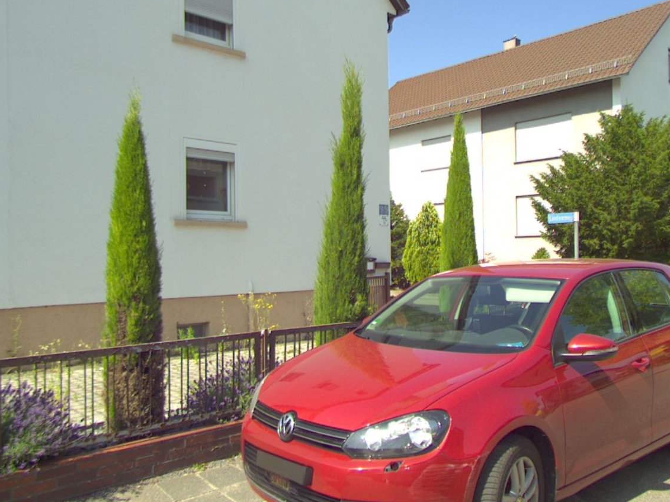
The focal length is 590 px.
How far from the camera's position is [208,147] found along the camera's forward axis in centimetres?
906

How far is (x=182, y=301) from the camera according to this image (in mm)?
8771

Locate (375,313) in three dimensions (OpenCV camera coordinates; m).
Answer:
(0.30, 0.46, 4.50)

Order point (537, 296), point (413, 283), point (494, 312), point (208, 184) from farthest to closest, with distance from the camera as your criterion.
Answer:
1. point (208, 184)
2. point (494, 312)
3. point (413, 283)
4. point (537, 296)

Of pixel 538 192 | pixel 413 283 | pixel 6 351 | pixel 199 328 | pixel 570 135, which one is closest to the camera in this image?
pixel 413 283

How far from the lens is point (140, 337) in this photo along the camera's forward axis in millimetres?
8299

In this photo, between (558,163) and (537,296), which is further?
(558,163)

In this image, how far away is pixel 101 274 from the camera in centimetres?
785

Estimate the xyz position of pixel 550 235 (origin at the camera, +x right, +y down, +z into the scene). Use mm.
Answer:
(7119, -498, 19938)

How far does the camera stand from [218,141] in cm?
919

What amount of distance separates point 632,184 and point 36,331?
1579cm

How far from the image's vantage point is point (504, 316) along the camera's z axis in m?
5.59

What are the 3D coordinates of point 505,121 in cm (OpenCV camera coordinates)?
(661, -486, 2326)

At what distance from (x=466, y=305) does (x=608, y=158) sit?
15060 mm

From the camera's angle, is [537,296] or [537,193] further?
[537,193]

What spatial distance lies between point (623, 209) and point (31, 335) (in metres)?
15.7

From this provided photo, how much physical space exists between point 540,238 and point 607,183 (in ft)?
14.3

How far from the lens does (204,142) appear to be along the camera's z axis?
9.03m

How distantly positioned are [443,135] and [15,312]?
823 inches

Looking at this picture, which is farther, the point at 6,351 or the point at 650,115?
the point at 650,115

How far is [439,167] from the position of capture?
25448 millimetres

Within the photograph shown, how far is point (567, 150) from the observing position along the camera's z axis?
65.5ft

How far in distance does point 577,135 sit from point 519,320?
18.6 m
